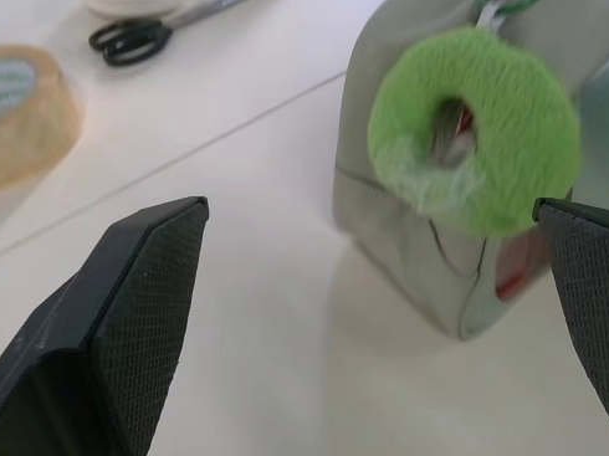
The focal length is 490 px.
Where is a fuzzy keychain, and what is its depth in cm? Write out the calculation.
Location: (466, 85)
Endpoints: (369, 122), (567, 95)
Apparent span = sqrt((567 - 369)**2 + (122 - 95)**2) = 200 px
Physical span ~ 6.1 cm
Depth = focal length * physical span / apparent span = 490 * 6.1 / 200 = 14.9 cm
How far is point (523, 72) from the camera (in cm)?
13.3
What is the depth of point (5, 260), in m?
0.275
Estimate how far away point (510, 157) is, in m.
0.134
